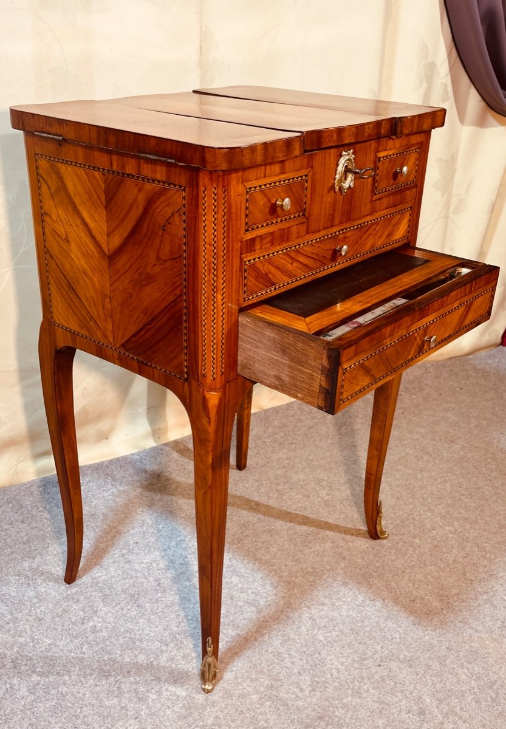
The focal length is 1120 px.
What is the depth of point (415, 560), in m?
2.05
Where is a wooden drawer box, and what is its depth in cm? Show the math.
Pixel: (362, 324)
Opposite edges: (237, 368), (498, 272)
Size in pixels = sqrt((498 - 237)^2 + (368 - 272)^2) = 278 px
Real size: about 38.5 cm
Depth = focal length * real size / size in pixels = 1120 * 38.5 / 278 = 155.1 cm
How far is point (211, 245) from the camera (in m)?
1.46
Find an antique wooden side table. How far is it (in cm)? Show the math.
Pixel: (239, 270)
Opposite edges: (46, 301), (496, 270)
Size in pixels = sqrt((496 - 46)^2 + (301 - 270)^2) = 451 px
Real size: about 63.9 cm
Depth = focal length * real size / size in pixels = 1120 * 63.9 / 451 = 158.7 cm
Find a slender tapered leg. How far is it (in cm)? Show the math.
Pixel: (210, 508)
Opposite edges: (208, 692), (212, 392)
Size in pixels = sqrt((212 - 208)^2 + (692 - 392)^2) = 300 px
Real size: about 43.0 cm
Depth = focal length * real size / size in pixels = 1120 * 43.0 / 300 = 160.5 cm
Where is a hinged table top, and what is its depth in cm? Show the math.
Pixel: (226, 124)
Opposite edges: (14, 124), (443, 121)
Size in pixels = sqrt((443 - 14)^2 + (124 - 121)^2) = 429 px
Real size: about 61.1 cm
Depth = focal length * real size / size in pixels = 1120 * 61.1 / 429 = 159.5 cm
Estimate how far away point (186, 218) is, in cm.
147.1
